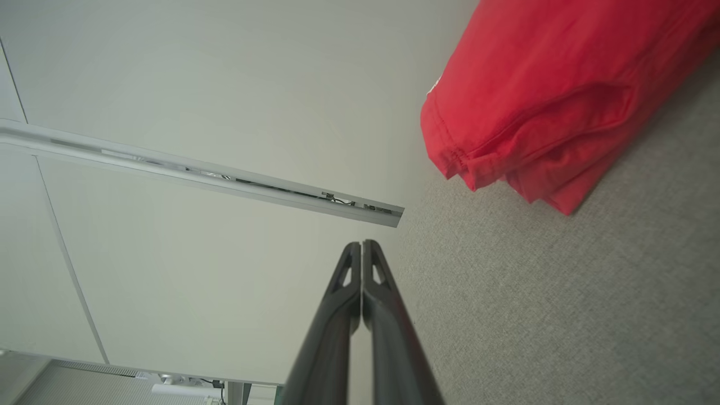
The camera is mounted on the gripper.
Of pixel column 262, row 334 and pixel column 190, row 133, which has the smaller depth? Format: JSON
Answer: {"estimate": "pixel column 190, row 133"}
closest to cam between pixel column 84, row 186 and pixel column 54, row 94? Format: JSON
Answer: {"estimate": "pixel column 54, row 94"}
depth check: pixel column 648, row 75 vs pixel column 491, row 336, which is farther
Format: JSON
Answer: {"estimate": "pixel column 491, row 336"}
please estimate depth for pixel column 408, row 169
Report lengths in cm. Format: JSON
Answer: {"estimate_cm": 75.6}
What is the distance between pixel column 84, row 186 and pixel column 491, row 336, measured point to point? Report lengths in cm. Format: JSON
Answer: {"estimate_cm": 101.8}
